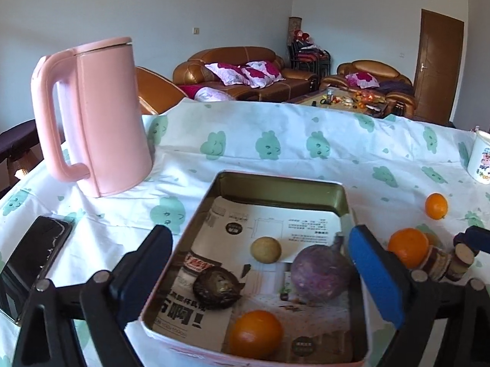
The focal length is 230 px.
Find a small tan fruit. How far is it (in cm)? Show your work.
Location: (265, 249)
Edges: (249, 250), (281, 250)
Size in pixels = 281 - 249 = 32 px
Actual size ≈ 2.9 cm
Distance = focal length × actual size / size in pixels = 230 × 2.9 / 32 = 20.8 cm
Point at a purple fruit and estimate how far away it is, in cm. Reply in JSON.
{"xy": [321, 278], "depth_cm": 15.5}
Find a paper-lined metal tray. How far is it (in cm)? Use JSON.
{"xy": [281, 180], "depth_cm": 26.6}
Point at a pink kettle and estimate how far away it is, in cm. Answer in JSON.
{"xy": [94, 115], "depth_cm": 23.9}
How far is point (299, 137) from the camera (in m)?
0.424
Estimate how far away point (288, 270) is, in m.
0.204
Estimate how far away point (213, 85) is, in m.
2.252
